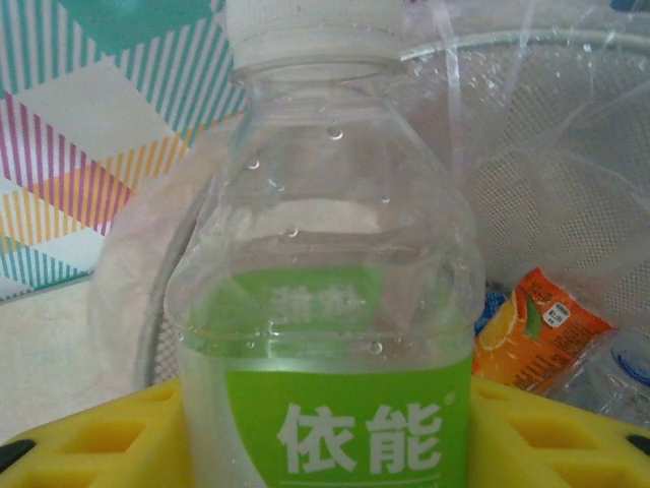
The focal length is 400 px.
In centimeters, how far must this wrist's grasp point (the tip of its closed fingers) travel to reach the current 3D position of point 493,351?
22.8

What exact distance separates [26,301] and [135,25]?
46.6 centimetres

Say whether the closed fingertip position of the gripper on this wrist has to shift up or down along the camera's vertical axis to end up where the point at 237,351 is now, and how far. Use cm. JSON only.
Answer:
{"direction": "up", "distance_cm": 1.8}

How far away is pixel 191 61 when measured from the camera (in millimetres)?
310

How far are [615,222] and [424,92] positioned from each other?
12.9 centimetres

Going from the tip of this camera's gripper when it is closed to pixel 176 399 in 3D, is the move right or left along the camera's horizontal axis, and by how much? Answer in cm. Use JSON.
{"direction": "left", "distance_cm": 3.0}

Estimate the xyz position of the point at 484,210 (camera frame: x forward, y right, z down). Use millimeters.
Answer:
(273, 113, -24)

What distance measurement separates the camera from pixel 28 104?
319mm

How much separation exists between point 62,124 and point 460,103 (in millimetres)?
327

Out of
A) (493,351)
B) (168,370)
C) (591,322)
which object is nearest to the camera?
(168,370)

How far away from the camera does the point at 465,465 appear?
72 millimetres

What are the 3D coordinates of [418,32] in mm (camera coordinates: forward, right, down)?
(176, 44, -95)

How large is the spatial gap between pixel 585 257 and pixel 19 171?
48.2 cm

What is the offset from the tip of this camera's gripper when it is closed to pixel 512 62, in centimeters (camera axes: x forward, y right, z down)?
(8.3, 8.4, -11.6)

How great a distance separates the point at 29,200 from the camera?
41.9 cm

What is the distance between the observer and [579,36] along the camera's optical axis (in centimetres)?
16.2

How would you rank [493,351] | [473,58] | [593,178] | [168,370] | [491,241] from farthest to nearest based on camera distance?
[491,241] > [493,351] > [593,178] > [473,58] > [168,370]

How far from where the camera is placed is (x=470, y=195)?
10.24 inches

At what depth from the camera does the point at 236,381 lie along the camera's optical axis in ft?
0.203

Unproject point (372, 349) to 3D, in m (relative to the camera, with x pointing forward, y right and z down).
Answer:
(0.062, 0.008, 0.016)

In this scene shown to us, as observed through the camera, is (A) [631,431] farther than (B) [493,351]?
No

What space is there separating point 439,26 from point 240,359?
17.3 centimetres

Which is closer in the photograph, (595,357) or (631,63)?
(631,63)

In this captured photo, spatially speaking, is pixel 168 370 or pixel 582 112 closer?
pixel 168 370

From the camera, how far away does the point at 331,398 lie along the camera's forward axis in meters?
0.061

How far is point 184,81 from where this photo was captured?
324 millimetres

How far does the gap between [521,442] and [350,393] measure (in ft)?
0.092
